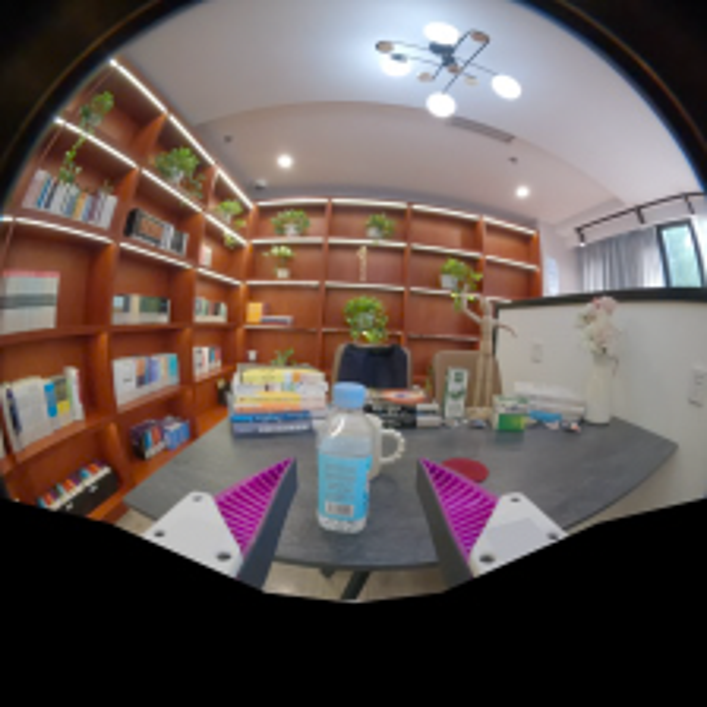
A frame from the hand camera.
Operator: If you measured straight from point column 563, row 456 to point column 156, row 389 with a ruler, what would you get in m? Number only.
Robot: 2.01
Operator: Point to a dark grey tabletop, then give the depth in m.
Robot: column 569, row 475, 0.33 m
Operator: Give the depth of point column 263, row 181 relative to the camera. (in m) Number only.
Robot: 2.26
